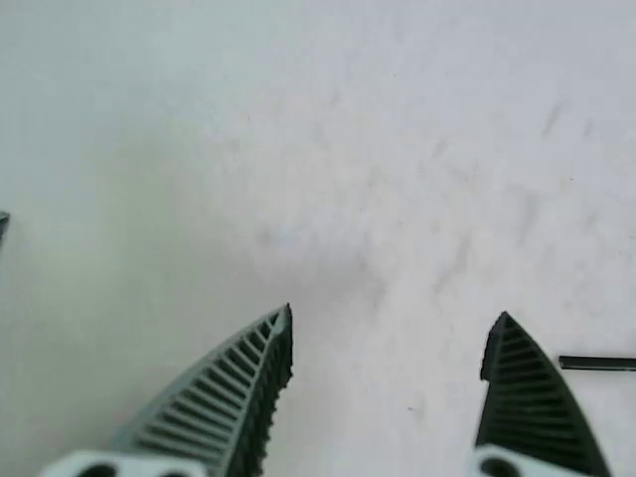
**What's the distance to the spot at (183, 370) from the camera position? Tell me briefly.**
The spot at (183, 370) sits about 16.0 centimetres away.

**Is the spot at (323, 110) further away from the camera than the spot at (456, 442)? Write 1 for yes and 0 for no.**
1

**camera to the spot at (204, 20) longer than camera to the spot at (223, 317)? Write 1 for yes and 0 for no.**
1

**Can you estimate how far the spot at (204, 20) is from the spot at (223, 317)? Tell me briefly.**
12.8 centimetres or so.

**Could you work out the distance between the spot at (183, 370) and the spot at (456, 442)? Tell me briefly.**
Roughly 9.7 centimetres.

